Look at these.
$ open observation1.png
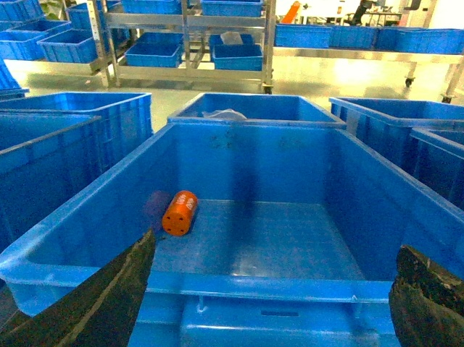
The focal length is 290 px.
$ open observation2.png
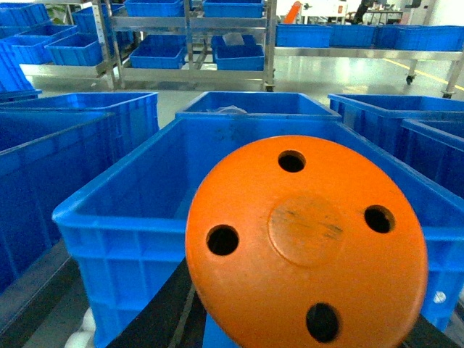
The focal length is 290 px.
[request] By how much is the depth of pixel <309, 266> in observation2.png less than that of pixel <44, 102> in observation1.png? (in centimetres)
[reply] 83 cm
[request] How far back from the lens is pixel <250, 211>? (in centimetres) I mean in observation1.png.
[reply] 55 cm
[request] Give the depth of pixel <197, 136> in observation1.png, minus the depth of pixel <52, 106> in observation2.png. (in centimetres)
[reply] -38 cm
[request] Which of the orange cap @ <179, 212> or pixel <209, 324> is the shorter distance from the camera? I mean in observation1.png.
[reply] pixel <209, 324>
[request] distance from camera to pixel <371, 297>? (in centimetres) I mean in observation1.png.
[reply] 15 cm
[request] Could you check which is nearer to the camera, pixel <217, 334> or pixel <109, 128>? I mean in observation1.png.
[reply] pixel <217, 334>
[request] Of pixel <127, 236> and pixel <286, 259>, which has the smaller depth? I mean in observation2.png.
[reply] pixel <286, 259>
